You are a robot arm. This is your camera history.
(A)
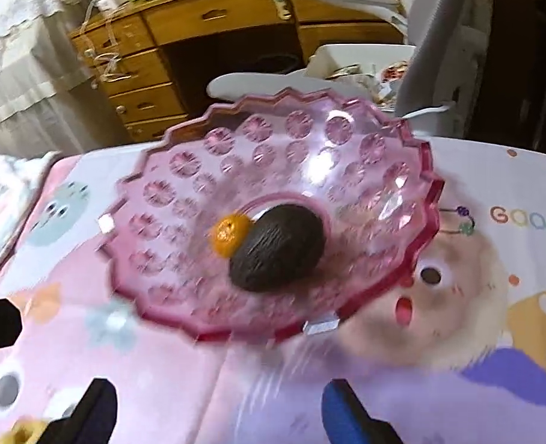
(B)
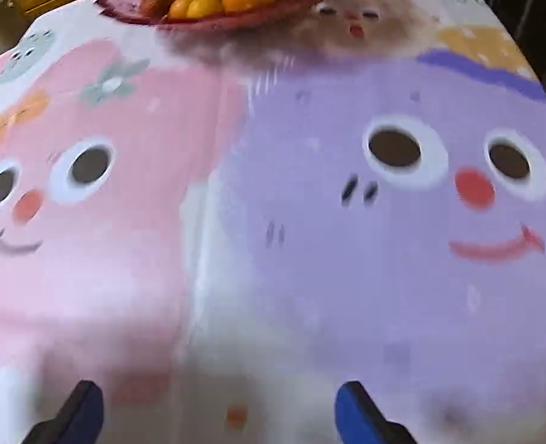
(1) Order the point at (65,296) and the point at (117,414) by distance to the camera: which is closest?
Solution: The point at (117,414).
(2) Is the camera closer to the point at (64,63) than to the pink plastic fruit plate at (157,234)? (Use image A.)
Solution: No.
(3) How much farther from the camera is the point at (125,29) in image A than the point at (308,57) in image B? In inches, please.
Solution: 30.7in.
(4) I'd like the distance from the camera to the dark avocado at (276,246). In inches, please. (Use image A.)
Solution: 10.0in.
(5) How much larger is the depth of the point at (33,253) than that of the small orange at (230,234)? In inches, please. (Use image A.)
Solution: 4.1in.
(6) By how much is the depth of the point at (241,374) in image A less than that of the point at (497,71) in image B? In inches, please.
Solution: 1.6in.
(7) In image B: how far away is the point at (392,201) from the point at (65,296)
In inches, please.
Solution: 9.2in.
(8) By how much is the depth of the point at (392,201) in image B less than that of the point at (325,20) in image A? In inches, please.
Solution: 29.1in.
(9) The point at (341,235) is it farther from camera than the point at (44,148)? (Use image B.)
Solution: No.
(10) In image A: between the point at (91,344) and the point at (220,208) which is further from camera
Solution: The point at (220,208).
